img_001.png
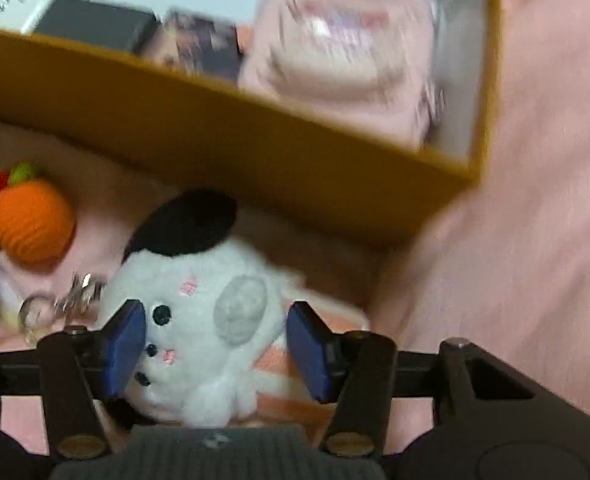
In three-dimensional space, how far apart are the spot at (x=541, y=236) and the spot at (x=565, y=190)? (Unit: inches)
0.7 inches.

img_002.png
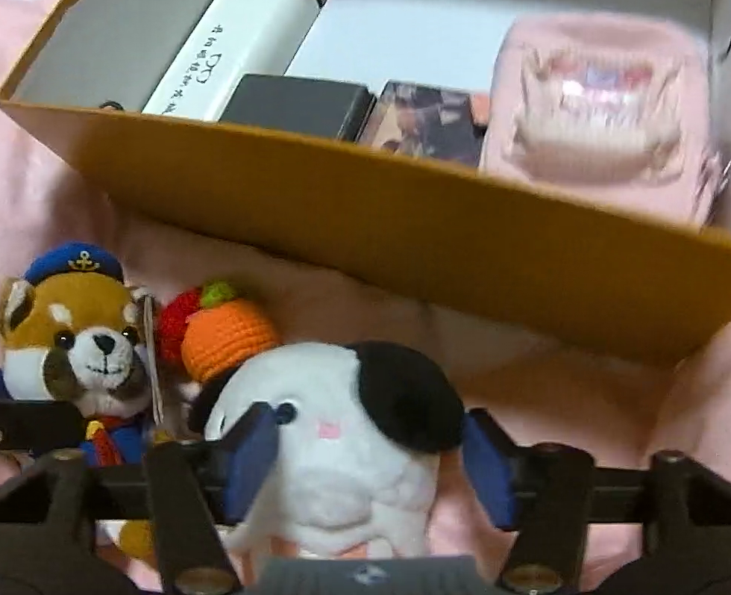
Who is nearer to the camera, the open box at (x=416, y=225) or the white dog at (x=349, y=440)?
The white dog.

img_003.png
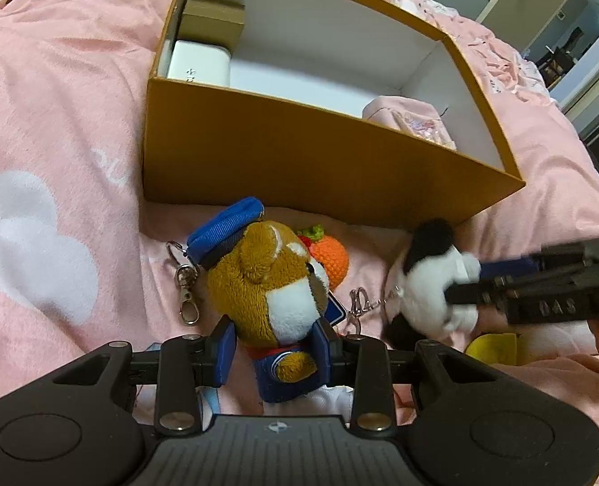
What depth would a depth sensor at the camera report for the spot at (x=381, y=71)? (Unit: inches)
15.1 inches.

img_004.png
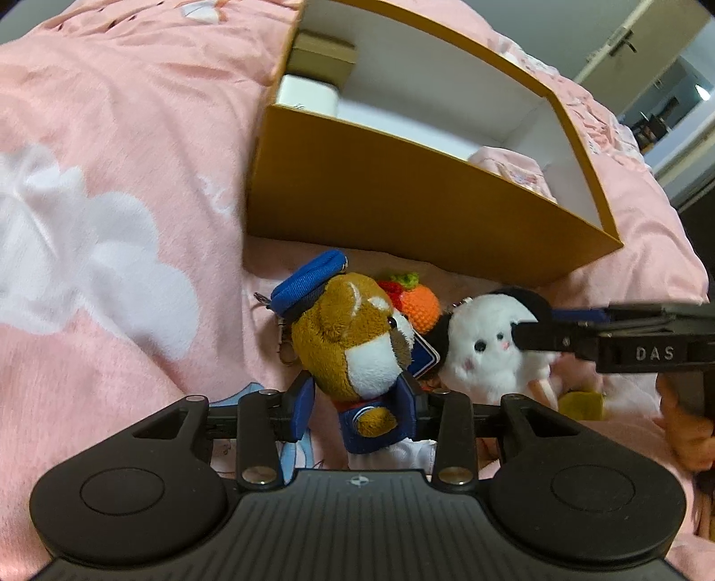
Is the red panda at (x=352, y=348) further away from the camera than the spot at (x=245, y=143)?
No.

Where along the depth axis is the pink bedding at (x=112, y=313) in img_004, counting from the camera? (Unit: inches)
4.4 inches.

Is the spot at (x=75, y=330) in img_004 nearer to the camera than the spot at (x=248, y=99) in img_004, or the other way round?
The spot at (x=75, y=330) in img_004.

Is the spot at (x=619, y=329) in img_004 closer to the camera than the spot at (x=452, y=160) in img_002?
Yes.

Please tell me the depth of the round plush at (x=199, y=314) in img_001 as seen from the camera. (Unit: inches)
5.4 inches.

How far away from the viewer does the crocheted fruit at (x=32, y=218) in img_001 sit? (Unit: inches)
7.5 inches.

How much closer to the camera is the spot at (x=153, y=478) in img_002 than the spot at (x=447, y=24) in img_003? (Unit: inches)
29.2 inches.

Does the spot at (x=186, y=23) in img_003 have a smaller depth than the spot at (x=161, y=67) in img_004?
No.

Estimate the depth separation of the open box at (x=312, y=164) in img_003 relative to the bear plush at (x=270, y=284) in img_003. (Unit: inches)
2.7 inches.

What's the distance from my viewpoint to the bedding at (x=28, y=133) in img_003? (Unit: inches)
5.0 inches.

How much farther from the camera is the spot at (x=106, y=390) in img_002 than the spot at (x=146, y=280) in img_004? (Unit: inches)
3.1 inches.

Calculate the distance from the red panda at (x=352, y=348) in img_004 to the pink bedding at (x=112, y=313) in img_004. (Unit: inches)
4.1 inches.

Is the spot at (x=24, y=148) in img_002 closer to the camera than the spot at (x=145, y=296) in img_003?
No.

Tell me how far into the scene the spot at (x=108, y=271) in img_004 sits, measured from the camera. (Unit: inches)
4.5 inches.

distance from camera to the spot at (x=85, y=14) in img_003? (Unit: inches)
8.2 inches.

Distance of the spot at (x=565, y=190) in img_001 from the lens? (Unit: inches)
5.6 inches.

